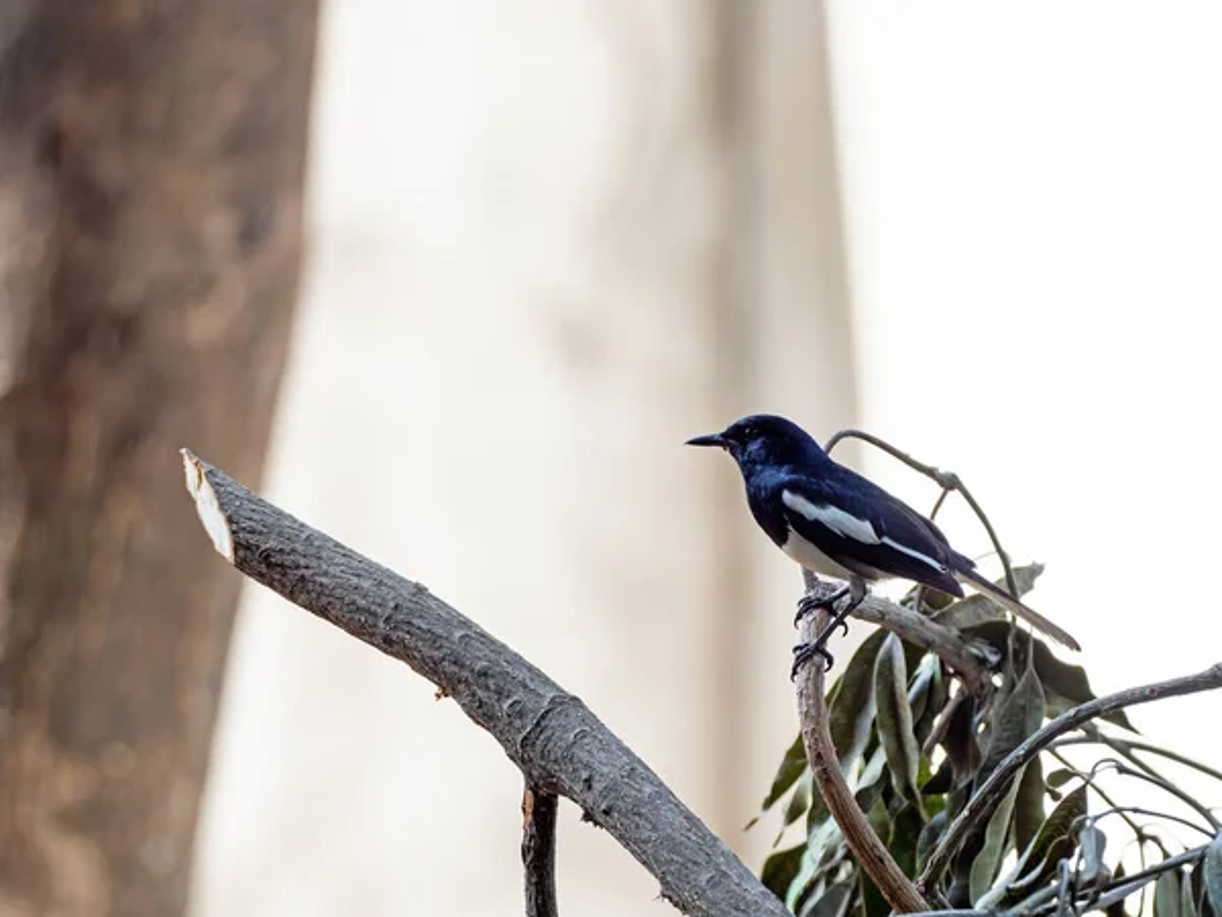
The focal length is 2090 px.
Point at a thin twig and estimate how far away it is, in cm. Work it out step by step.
Location: (943, 483)
Opposite edges: (842, 430), (1017, 581)
Apparent size = √((1017 − 842)² + (581 − 430)²) = 231 px
True size ≈ 10.1 cm
Depth = focal length × true size ÷ apparent size = 2090 × 10.1 ÷ 231 = 91.4 cm
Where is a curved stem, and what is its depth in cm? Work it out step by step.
Location: (838, 783)
Opposite edges: (805, 571), (899, 909)
Apparent size = √((899 − 805)² + (909 − 571)²) = 351 px
True size ≈ 13.8 cm
Depth = focal length × true size ÷ apparent size = 2090 × 13.8 ÷ 351 = 82.2 cm
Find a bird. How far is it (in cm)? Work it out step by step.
Location: (846, 524)
Opposite edges: (707, 435), (1078, 646)
Apparent size = √((1078 − 707)² + (646 − 435)²) = 427 px
True size ≈ 18.0 cm
Depth = focal length × true size ÷ apparent size = 2090 × 18.0 ÷ 427 = 88.1 cm
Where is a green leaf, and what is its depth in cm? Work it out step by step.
Location: (897, 720)
Opposite edges: (889, 634), (909, 801)
Apparent size = √((909 − 889)² + (801 − 634)²) = 168 px
True size ≈ 7.4 cm
Depth = focal length × true size ÷ apparent size = 2090 × 7.4 ÷ 168 = 92.1 cm
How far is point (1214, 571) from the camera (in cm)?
117.5
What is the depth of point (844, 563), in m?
0.88
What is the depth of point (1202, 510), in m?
1.19
